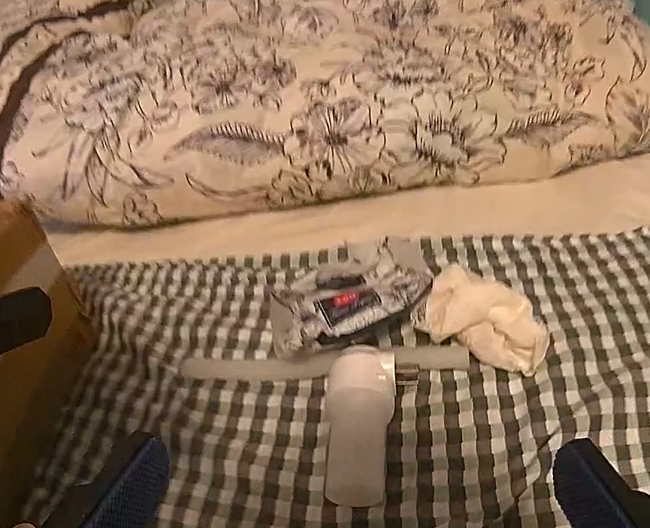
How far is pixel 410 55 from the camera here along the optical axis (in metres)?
0.508

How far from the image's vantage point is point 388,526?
22.5 centimetres

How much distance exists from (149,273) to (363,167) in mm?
249

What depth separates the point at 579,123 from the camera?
1.506 feet

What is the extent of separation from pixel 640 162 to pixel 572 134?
0.450ft

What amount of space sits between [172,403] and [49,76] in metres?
0.497

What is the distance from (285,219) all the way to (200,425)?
0.265 m

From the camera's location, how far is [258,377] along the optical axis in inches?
13.11

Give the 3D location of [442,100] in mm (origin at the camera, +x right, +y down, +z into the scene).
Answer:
(123, -178, 466)

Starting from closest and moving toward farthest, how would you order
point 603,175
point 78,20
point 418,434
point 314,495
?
point 314,495 → point 418,434 → point 603,175 → point 78,20

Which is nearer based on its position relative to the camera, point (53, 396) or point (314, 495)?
point (314, 495)

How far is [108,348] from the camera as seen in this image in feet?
1.271

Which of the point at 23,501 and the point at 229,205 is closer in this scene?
the point at 23,501

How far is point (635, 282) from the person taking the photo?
1.045ft

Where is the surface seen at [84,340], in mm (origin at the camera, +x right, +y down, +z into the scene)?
(-217, 64, 373)

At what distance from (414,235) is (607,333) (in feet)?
0.686

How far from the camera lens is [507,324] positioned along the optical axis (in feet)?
0.940

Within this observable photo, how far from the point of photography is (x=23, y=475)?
0.261m

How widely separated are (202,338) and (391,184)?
0.259 meters

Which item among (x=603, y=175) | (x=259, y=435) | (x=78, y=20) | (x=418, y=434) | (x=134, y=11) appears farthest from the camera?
(x=134, y=11)

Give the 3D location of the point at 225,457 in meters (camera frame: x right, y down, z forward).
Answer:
(-0.066, 0.124, 0.278)

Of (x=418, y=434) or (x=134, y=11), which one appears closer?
(x=418, y=434)

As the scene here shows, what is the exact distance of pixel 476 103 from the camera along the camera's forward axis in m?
0.462
